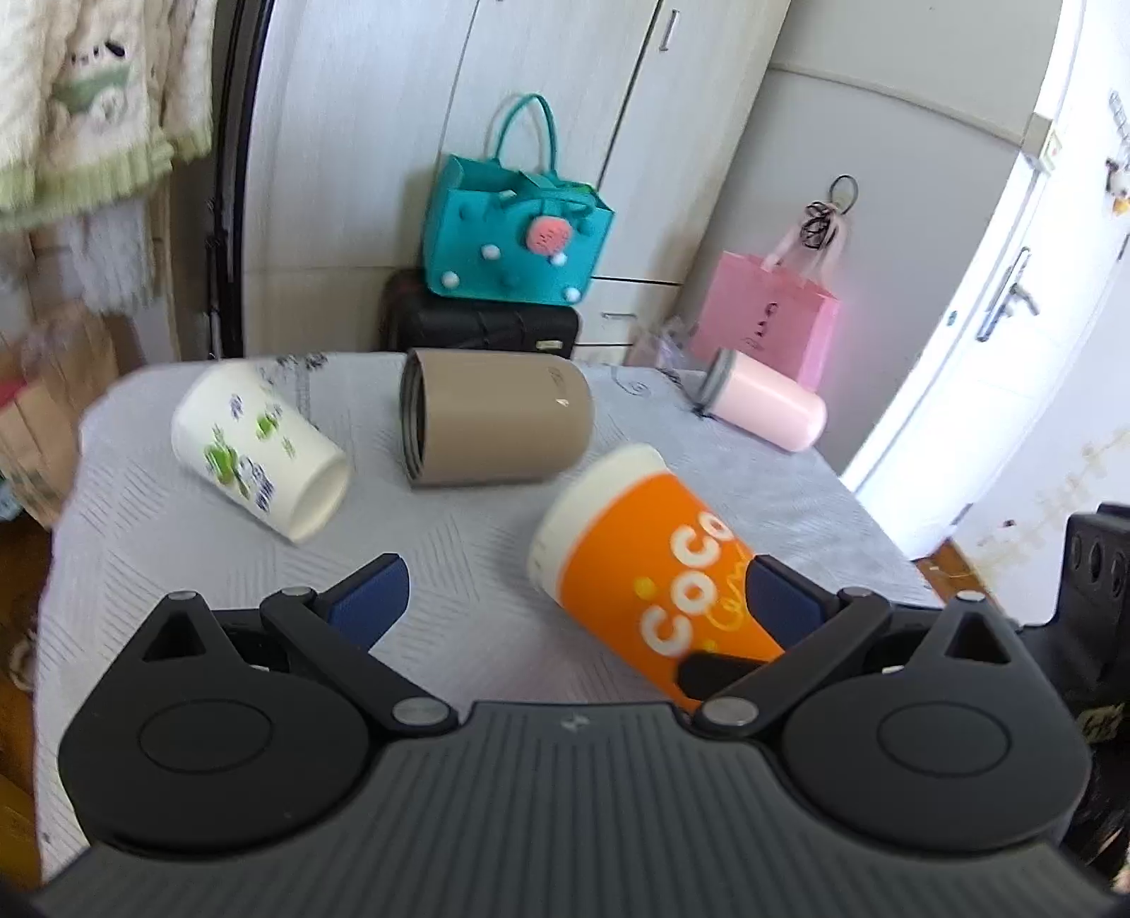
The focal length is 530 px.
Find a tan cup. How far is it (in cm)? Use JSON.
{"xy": [495, 428], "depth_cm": 27.7}
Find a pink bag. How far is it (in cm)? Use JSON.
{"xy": [763, 318], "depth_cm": 102.4}
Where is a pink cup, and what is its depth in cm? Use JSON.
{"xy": [767, 410], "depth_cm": 44.6}
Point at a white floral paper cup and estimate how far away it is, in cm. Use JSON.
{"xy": [262, 452], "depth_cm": 21.4}
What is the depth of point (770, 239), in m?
1.076
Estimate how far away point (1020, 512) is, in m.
1.287
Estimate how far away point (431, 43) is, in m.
0.675
